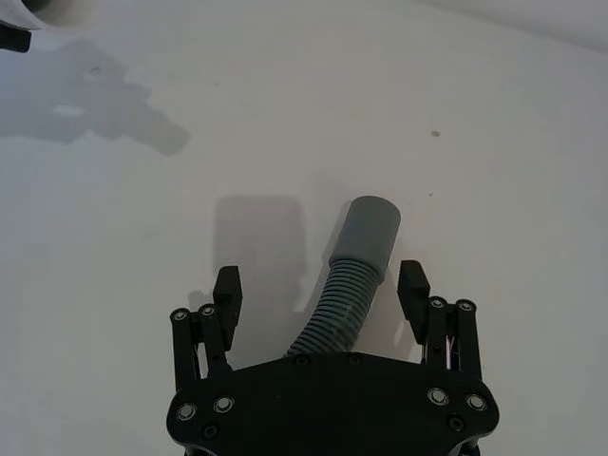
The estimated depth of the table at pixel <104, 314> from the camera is 19.3 centimetres.
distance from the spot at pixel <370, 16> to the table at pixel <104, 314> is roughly 30.2 centimetres
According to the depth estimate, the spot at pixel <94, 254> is 20.9 centimetres from the camera.
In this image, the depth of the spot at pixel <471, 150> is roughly 24.3 centimetres.
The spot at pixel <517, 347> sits 18.9 centimetres from the camera.
